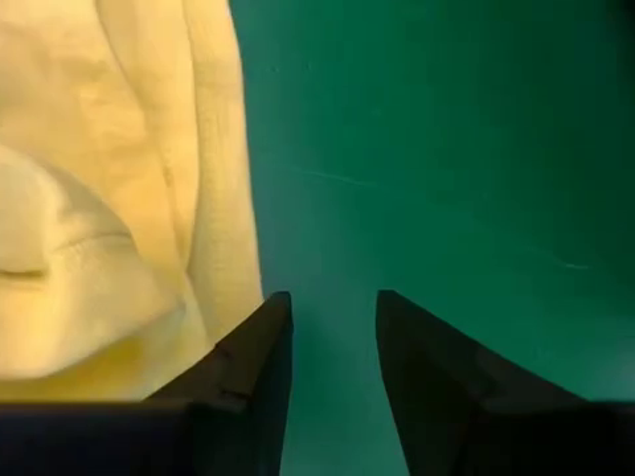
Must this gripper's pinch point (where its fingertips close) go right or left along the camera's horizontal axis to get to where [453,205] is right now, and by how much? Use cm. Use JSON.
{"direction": "right", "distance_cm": 4.7}

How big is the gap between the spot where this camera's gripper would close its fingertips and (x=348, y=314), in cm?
4.0

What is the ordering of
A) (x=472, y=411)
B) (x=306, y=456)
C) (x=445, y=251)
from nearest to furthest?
(x=472, y=411)
(x=306, y=456)
(x=445, y=251)

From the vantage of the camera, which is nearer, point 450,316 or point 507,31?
point 450,316

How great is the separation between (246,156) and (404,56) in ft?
0.267

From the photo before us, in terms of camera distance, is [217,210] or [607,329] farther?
[607,329]

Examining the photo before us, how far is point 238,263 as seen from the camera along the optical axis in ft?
0.447

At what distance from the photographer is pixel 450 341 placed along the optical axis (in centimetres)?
7.5

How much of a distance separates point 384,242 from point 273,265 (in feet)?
0.139

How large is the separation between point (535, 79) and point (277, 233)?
140 mm

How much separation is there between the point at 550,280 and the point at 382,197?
0.079 m

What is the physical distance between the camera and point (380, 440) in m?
0.145

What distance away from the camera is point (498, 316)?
0.166 metres

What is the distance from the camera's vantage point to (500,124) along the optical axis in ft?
0.603

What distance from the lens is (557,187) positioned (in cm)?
18.7

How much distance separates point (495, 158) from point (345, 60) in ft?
0.240

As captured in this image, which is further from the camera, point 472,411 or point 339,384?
point 339,384

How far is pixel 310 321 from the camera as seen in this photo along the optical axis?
143 millimetres

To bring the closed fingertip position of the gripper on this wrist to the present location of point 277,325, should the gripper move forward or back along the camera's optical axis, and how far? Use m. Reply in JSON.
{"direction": "back", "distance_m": 0.030}

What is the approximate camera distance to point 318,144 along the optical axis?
0.156m

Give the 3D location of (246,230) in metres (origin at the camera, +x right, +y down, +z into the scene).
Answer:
(-0.023, -0.002, 0.139)

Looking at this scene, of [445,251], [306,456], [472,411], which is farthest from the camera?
[445,251]

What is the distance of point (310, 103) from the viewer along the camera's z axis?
158 mm

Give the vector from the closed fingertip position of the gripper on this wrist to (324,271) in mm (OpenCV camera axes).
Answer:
(-3, -7, 38)

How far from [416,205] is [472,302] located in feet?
0.139

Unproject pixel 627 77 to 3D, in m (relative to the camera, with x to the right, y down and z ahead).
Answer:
(0.151, -0.078, 0.214)

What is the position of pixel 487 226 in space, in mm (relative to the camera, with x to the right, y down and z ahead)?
(67, -4, 172)
